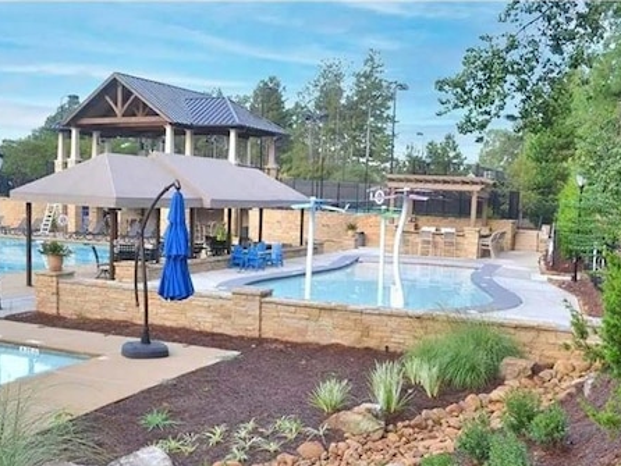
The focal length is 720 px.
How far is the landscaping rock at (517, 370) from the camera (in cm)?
748.8
